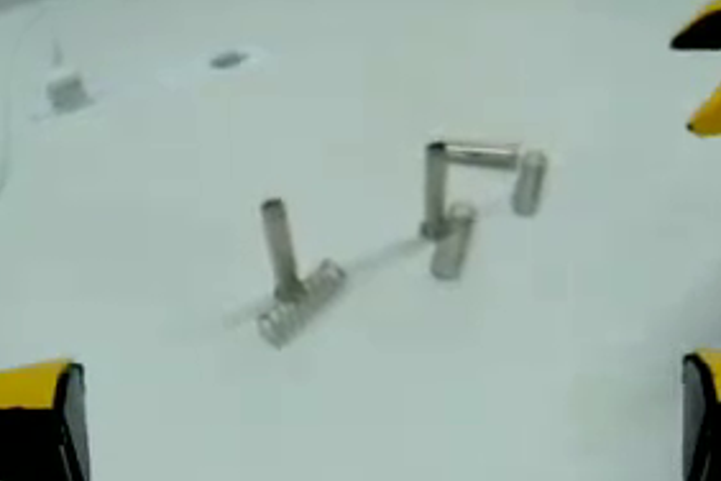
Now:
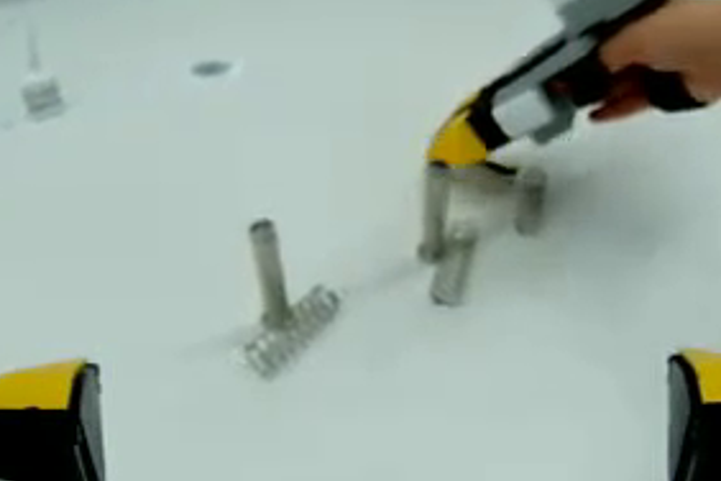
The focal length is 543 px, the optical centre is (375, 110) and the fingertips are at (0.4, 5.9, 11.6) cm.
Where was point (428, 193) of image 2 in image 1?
[428, 173]
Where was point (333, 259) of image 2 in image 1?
[341, 235]
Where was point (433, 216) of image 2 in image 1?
[433, 195]
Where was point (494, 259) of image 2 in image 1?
[493, 236]
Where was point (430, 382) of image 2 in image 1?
[430, 350]
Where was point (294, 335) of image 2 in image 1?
[303, 307]
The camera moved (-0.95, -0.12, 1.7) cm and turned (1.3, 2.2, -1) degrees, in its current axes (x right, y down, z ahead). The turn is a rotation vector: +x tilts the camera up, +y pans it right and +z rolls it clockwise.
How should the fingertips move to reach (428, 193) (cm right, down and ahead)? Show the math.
Same point in image 1: (428, 173)
Lens distortion: small
With the camera's turn undone = (428, 173) rotated by (-1.3, -2.2, 1) degrees = (406, 186)
Shift in x = 406 - 428 = -22 px
Pixels from centre = 406 - 375 = 31 px
Depth = (focal length · move right - pixels from centre · move ahead) / shift = (543 · (-0.95) - 31 · 1.7) / (-22) = (-515.85 - 52.7) / (-22) = -568.55 / (-22) = 25.8 cm
Right of the camera = (x - centre x) · depth / focal length = (428 - 375) · 25.8 / 543 = 2.5 cm
Down from the camera = (y - centre y) · depth / focal length = (193 - 110) · 25.8 / 543 = 3.9 cm
Offset = (right, down, depth) - fingertips = (2.5, 3.9, 25.8) - (0.4, 5.9, 11.6) = (2.1, -2.0, 14.2) cm
If I closed now, would that point be between the fingertips? no
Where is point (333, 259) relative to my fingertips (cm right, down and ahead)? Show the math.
Same point in image 1: (341, 235)
Lens distortion: too large to triangulate
Depth by eye ≈ 28.6 cm
Right of the camera ≈ -2.3 cm
Down from the camera ≈ 8.1 cm
Offset = (right, down, depth) - fingertips = (-2.3, 8.1, 28.6) - (0.4, 5.9, 11.6) = (-2.7, 2.2, 17.0) cm
If I closed now, would that point be between the fingertips? no
